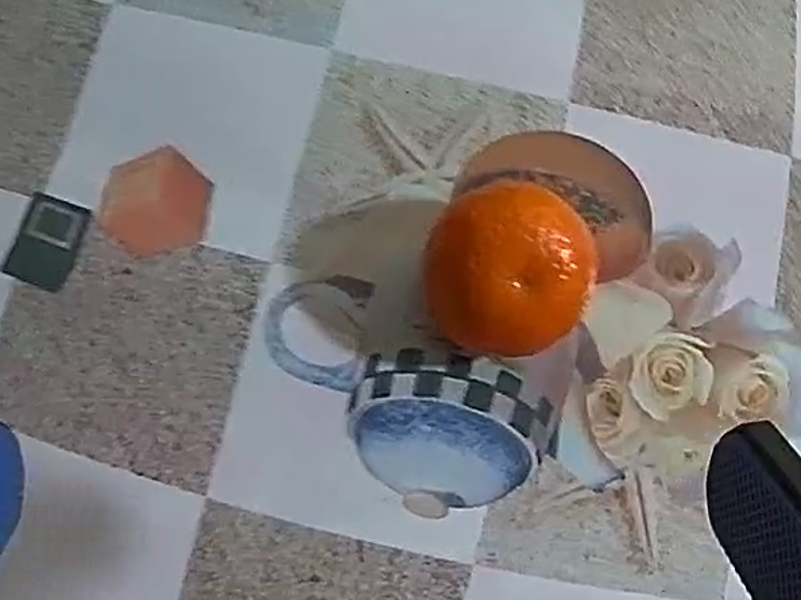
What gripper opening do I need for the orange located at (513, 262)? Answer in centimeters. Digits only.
3.8

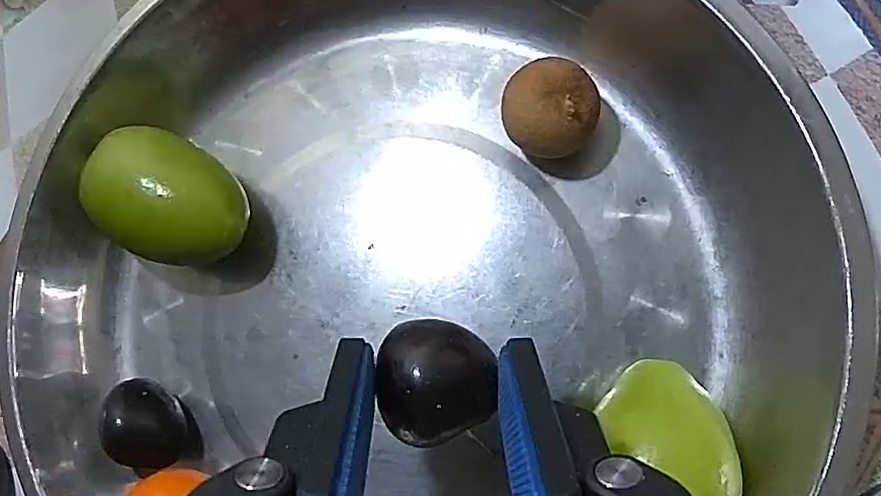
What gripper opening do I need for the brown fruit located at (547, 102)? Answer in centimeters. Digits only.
2.5

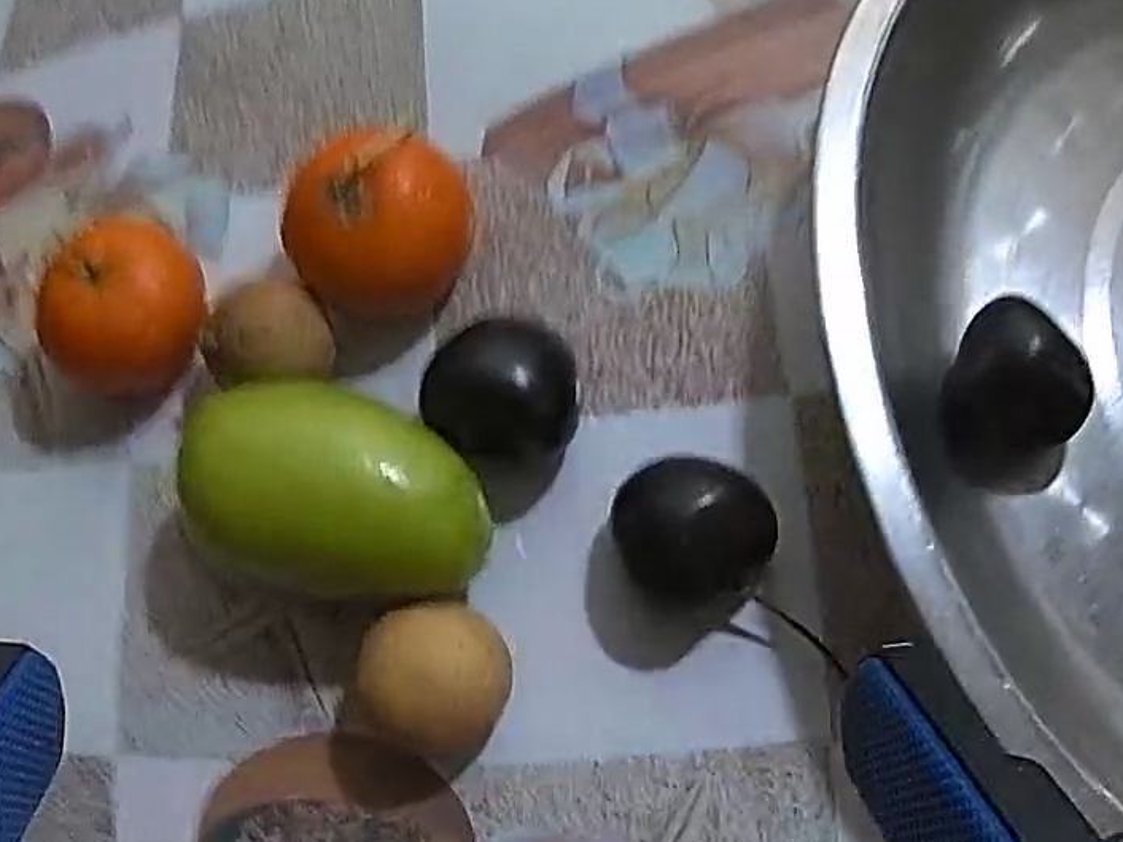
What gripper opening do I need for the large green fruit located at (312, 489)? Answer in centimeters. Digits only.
3.5

